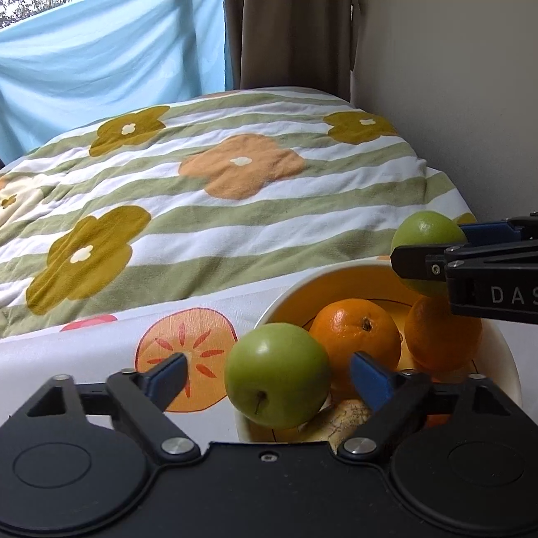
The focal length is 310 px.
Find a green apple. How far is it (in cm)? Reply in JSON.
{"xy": [277, 372], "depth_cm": 13.4}
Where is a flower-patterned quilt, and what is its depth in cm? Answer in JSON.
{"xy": [220, 191], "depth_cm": 61.6}
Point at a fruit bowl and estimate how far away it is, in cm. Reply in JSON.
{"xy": [360, 279], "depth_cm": 22.4}
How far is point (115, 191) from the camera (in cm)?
63.4
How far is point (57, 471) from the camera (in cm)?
4.4
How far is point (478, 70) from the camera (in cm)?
52.1
